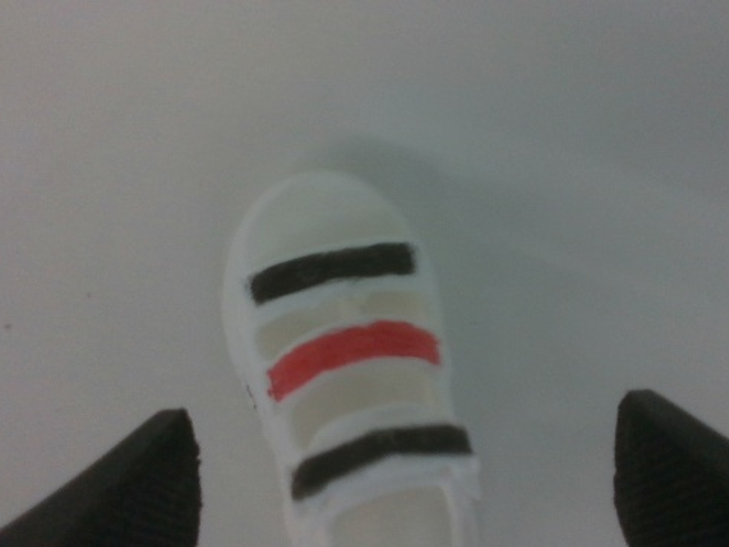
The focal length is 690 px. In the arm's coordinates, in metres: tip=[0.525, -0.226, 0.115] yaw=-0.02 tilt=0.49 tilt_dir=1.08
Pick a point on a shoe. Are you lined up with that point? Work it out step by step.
Shoe: pixel (347, 379)
Where the gripper would land: (374, 425)
Error right in the image ≈ -0.004 m
Error up in the image ≈ 0.011 m
Image right, in the arm's axes = (cos(yaw), sin(yaw)) = (cos(-0.02), sin(-0.02)) = (1.000, -0.020)
Image up, in the arm's axes = (-sin(yaw), cos(yaw)) = (0.020, 1.000)
Move = error right * image right + error up * image up = -0.004 * (1.000, -0.020) + 0.011 * (0.020, 1.000) = (-0.004, 0.011) m
Goal = tip + move = (0.525, -0.226) + (-0.004, 0.011) = (0.521, -0.215) m
Length of the move = sqrt((-0.004)^2 + 0.011^2) = 0.012 m
Lined up (within 0.02 m)? 0.012 < 0.02, so yes
